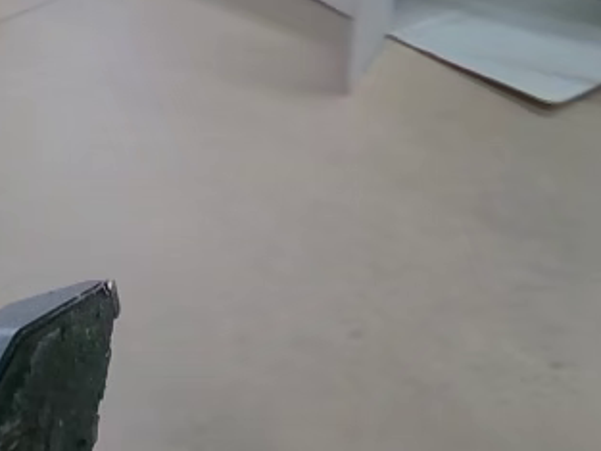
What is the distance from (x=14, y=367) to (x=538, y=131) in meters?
0.234

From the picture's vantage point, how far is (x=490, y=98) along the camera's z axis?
286mm

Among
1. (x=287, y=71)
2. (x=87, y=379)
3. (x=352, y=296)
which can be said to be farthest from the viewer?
(x=287, y=71)

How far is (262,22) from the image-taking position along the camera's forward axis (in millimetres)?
323

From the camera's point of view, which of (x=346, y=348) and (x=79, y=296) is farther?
(x=346, y=348)

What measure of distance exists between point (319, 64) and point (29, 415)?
239 millimetres

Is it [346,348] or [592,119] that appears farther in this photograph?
[592,119]

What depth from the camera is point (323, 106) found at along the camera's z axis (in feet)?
0.886

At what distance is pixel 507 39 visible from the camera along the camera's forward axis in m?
0.327

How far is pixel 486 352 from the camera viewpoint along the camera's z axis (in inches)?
7.14

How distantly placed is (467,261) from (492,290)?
1.2 centimetres

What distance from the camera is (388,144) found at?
0.253 meters

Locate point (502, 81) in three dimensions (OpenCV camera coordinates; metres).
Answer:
(0.079, -0.057, 0.295)

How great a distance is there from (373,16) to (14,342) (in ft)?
0.798

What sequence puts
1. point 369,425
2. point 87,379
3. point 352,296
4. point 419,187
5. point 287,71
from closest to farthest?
point 87,379
point 369,425
point 352,296
point 419,187
point 287,71

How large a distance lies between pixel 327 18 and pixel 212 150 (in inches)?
4.65

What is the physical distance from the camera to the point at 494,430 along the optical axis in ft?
0.528

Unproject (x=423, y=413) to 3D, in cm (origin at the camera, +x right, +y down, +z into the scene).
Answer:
(2.7, 4.1, 16.4)

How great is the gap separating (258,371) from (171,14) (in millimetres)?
198

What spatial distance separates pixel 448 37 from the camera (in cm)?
32.3

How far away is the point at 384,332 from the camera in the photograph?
184mm

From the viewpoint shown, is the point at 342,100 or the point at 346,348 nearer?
the point at 346,348

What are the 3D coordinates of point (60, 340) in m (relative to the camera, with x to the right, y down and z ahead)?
(-0.026, 0.012, 0.083)
